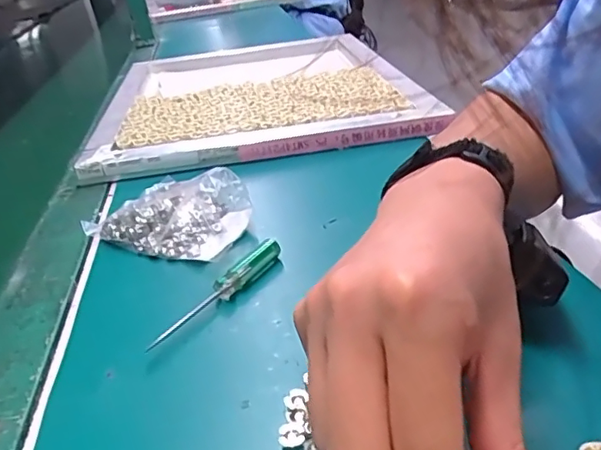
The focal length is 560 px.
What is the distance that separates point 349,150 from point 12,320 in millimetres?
327

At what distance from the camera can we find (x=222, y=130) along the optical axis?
0.562 metres

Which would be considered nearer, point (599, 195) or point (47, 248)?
point (599, 195)

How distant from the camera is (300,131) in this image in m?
0.547

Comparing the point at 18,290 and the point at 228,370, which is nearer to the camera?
the point at 228,370

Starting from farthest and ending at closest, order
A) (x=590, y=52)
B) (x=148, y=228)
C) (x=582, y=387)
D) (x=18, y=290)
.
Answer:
(x=148, y=228) → (x=18, y=290) → (x=590, y=52) → (x=582, y=387)

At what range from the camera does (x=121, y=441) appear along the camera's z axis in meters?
0.256

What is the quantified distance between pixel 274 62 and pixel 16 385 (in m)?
0.711

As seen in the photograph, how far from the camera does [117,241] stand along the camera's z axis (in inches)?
16.14

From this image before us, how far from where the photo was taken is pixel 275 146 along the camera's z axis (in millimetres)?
529

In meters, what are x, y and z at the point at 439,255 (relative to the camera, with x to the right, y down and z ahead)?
(0.046, 0.010, 0.189)

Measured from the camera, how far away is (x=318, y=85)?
2.182ft

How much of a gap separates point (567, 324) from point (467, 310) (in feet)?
0.386

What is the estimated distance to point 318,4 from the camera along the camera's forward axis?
5.394 feet

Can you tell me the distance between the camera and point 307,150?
0.536 metres

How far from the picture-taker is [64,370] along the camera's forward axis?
0.301m

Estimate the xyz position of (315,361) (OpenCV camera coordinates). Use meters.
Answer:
(0.005, 0.049, 0.201)

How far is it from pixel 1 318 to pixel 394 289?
276 millimetres

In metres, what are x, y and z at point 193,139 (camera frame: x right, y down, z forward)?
(-0.104, -0.083, 0.542)

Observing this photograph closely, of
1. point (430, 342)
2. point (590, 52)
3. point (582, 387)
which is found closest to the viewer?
point (430, 342)

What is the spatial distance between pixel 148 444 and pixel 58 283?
0.533 ft

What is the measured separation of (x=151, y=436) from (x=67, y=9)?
75.48 inches

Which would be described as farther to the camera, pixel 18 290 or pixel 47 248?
pixel 47 248
